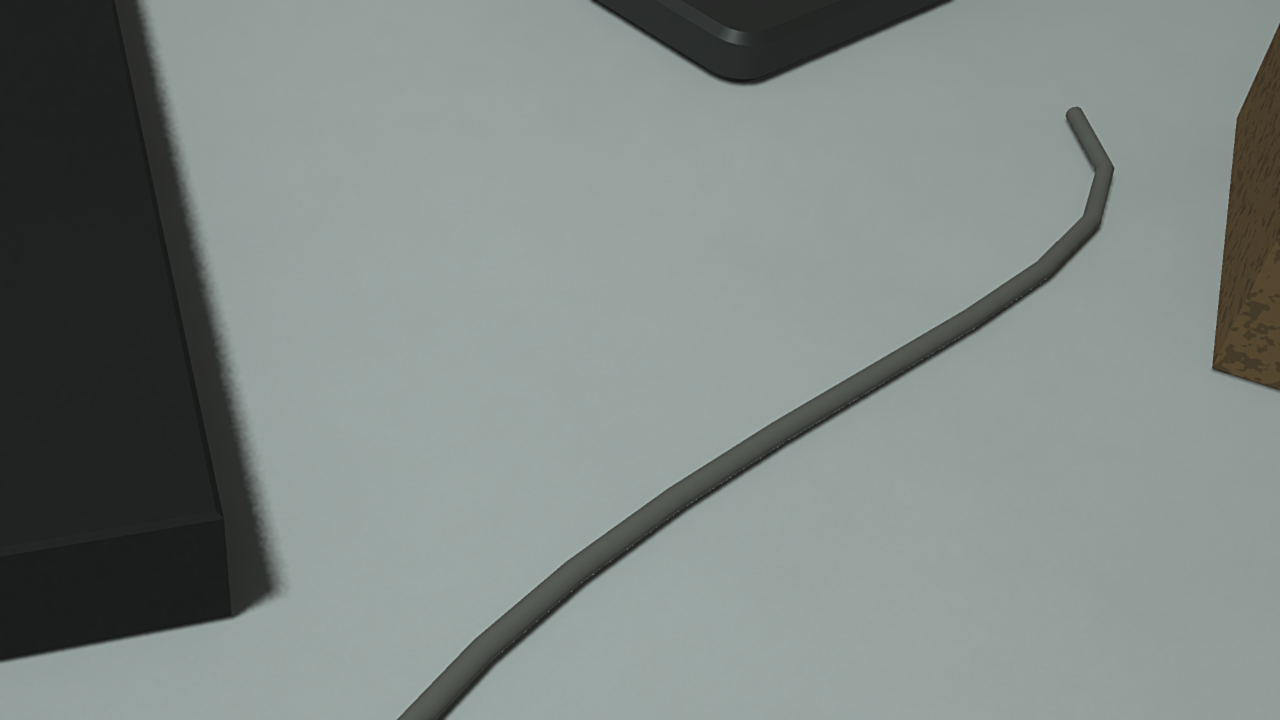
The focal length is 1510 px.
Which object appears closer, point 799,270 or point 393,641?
point 393,641

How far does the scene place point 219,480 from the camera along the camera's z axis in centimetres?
21.9

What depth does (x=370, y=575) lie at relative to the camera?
0.209 meters

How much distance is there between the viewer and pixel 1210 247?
298mm

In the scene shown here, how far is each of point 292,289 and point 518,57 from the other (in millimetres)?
90

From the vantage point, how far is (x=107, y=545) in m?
0.184

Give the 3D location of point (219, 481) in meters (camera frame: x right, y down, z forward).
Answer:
(-0.061, 0.018, 0.219)

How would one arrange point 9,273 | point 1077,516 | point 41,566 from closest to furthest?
1. point 41,566
2. point 9,273
3. point 1077,516

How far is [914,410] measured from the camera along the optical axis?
0.820 ft

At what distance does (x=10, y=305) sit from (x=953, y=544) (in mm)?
141

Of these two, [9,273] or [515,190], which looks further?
[515,190]

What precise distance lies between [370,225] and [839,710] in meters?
0.123

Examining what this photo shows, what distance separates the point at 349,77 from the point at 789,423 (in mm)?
125

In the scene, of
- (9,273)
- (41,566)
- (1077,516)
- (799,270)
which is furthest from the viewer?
(799,270)

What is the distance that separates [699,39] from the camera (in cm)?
32.0

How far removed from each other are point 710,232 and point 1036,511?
0.082 meters

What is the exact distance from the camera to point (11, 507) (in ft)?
0.603

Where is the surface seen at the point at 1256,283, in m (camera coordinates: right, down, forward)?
(0.104, -0.013, 0.255)

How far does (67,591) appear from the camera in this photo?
0.187m

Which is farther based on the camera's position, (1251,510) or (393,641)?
(1251,510)

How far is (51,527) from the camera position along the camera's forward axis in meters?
0.182

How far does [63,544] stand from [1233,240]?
0.217 meters

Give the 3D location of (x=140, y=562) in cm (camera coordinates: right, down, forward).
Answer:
(-6.2, 2.5, 18.8)
